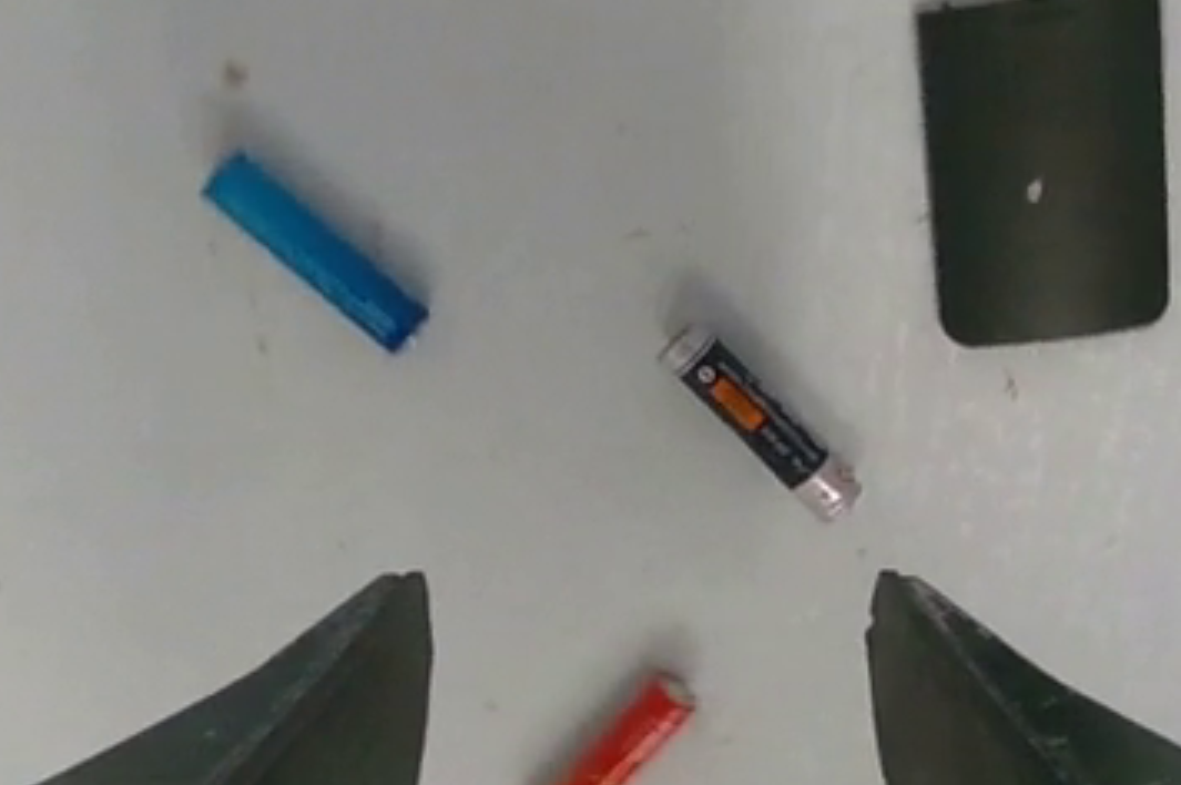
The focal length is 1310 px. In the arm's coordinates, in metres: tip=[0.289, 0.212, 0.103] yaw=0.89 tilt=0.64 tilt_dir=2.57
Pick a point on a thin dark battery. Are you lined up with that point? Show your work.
Thin dark battery: at (713, 374)
Spot straight below the gripper: (694, 420)
Error right in the picture ~ 0.004 m
Error up in the picture ~ 0.010 m
Picture right, in the arm's axes = (cos(yaw), sin(yaw)) = (cos(0.89), sin(0.89)) = (0.629, 0.777)
Picture up, in the arm's axes = (-sin(yaw), cos(yaw)) = (-0.777, 0.629)
Move = error right * picture right + error up * picture up = 0.004 * (0.629, 0.777) + 0.010 * (-0.777, 0.629) = (-0.005, 0.009) m
Goal = tip + move = (0.289, 0.212) + (-0.005, 0.009) = (0.284, 0.221) m
Distance to move = sqrt((-0.005)**2 + 0.009**2) = 0.010 m
Lined up (within 0.02 m)? 0.010 < 0.02, so yes
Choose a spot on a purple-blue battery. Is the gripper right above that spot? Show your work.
Purple-blue battery: at (247, 194)
Spot straight below the gripper: (694, 420)
Error right in the picture ~ -0.075 m
Error up in the picture ~ 0.041 m
Picture right, in the arm's axes = (cos(yaw), sin(yaw)) = (cos(0.89), sin(0.89)) = (0.629, 0.777)
Picture up, in the arm's axes = (-sin(yaw), cos(yaw)) = (-0.777, 0.629)
Move = error right * picture right + error up * picture up = -0.075 * (0.629, 0.777) + 0.041 * (-0.777, 0.629) = (-0.079, -0.032) m
Goal = tip + move = (0.289, 0.212) + (-0.079, -0.032) = (0.210, 0.180) m
Distance to move = sqrt((-0.079)**2 + (-0.032)**2) = 0.085 m
Lined up (within 0.02 m)? 0.085 >= 0.02, so no
